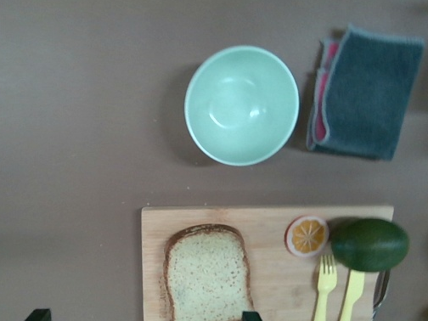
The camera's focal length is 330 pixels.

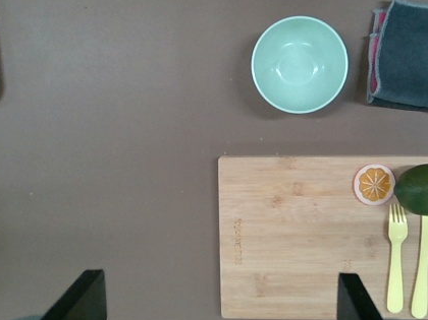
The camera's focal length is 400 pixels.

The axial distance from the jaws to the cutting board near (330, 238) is 37.5 cm.
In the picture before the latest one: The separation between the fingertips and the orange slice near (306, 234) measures 32.0 cm.
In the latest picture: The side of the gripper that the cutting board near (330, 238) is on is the right.
